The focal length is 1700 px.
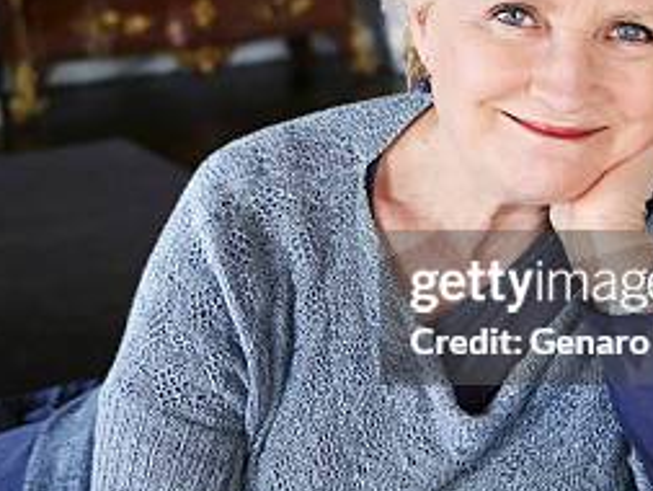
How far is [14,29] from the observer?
5.45 m

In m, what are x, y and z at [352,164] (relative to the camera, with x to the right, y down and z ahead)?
(0.02, -0.06, 1.33)

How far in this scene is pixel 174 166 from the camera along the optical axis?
4.87m

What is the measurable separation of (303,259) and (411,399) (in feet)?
0.43

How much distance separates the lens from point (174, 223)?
1305mm

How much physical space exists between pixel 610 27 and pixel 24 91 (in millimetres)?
4569

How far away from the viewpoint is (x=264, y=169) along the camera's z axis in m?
1.31

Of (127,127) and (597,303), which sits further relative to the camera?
(127,127)

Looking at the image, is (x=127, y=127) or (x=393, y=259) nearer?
(x=393, y=259)

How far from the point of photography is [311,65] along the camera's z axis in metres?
6.12

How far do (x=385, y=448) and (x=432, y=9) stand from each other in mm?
329

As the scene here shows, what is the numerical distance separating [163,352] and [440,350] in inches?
8.1

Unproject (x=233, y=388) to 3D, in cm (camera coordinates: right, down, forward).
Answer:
(-7, 10, 125)

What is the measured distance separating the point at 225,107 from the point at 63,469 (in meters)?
4.19

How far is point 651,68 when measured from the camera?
3.98ft

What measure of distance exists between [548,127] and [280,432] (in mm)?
301

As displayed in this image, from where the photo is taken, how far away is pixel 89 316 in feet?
11.9

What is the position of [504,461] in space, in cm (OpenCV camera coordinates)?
(13, 16, 128)

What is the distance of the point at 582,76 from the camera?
3.91ft

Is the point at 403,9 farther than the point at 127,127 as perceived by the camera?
No

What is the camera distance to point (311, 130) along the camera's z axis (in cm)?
136
